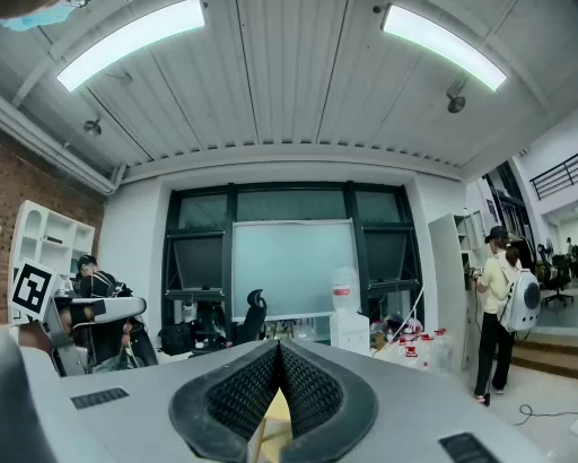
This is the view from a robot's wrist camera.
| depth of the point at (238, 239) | 215 cm |
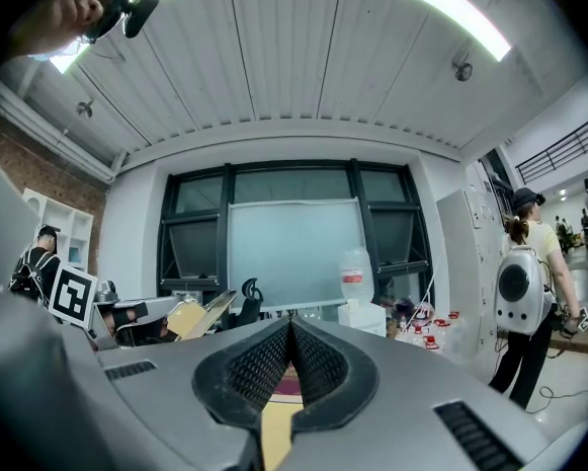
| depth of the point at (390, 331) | 127 cm |
